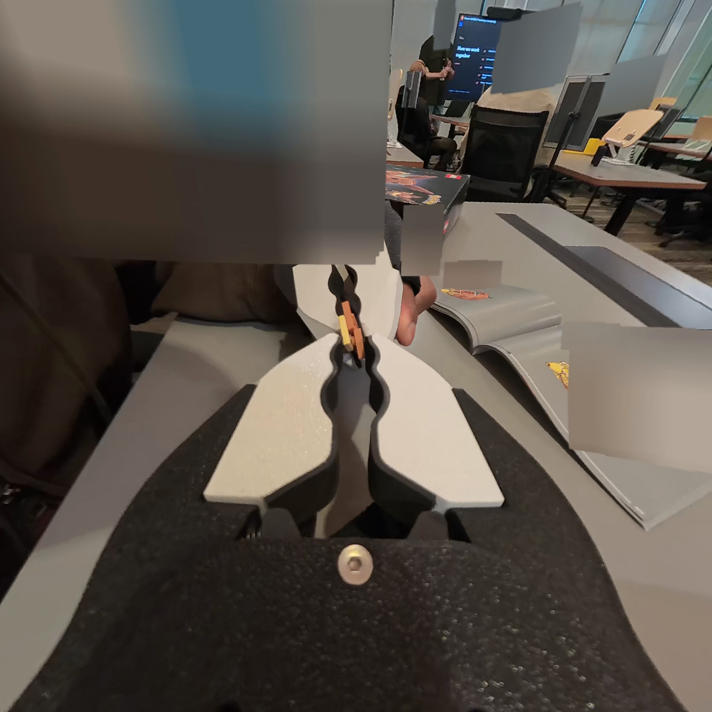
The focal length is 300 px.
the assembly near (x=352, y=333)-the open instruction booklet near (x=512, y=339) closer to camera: The assembly.
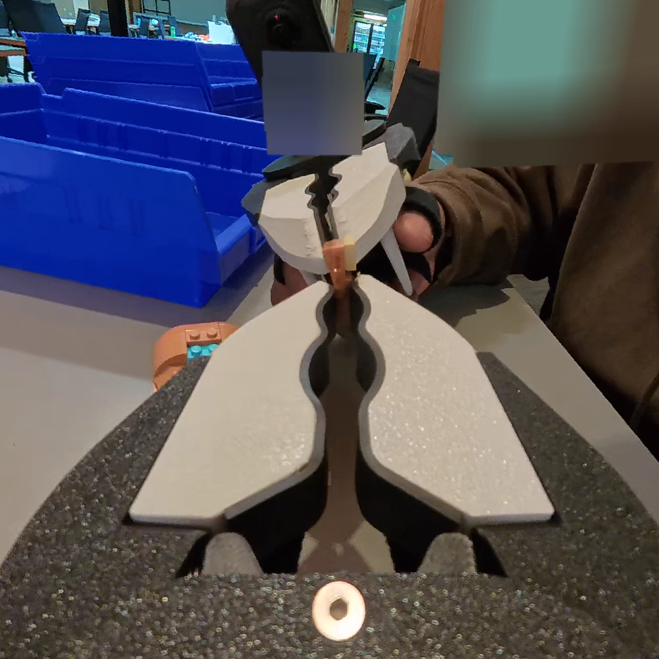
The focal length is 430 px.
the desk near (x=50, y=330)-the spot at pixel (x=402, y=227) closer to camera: The spot at pixel (x=402, y=227).
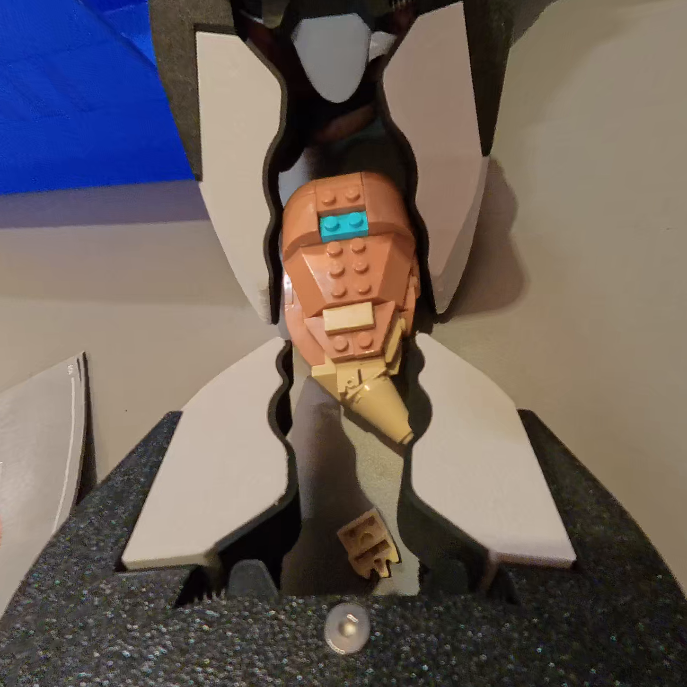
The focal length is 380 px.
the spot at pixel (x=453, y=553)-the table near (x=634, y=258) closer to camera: The spot at pixel (x=453, y=553).
